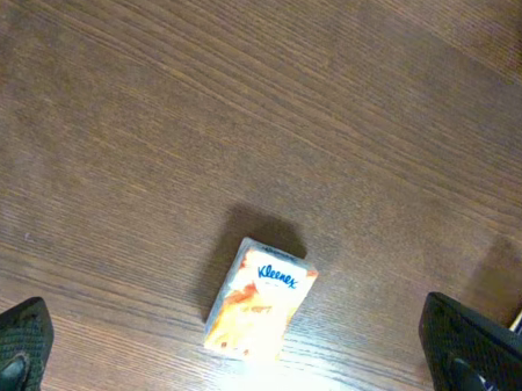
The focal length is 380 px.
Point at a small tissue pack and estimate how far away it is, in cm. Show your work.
Pixel: (261, 298)
Edges: (235, 356), (282, 251)
Size in the image = √((282 − 235)² + (356 − 251)²) = 115 px
True size ≈ 7.5 cm
Depth = focal length × true size ÷ size in the image = 380 × 7.5 ÷ 115 = 24.8 cm
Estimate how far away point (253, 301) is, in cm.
23.9
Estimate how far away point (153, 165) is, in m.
0.249
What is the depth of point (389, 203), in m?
0.277
